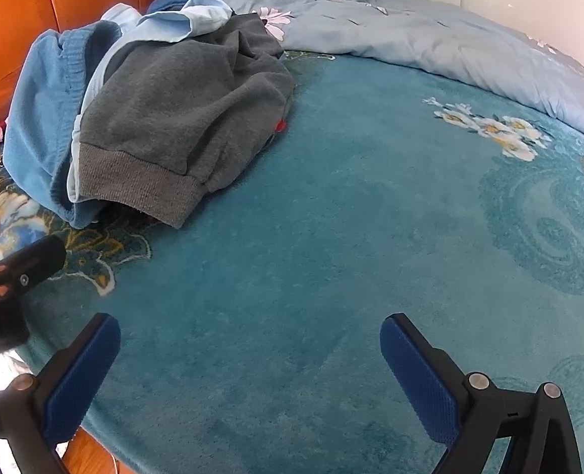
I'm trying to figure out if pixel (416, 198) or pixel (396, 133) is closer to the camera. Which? Pixel (416, 198)
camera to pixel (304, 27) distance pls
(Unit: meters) Approx. 0.541 m
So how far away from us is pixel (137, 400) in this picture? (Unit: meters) Approx. 0.155 m
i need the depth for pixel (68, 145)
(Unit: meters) Approx. 0.218 m
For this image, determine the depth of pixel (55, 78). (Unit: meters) Approx. 0.205 m
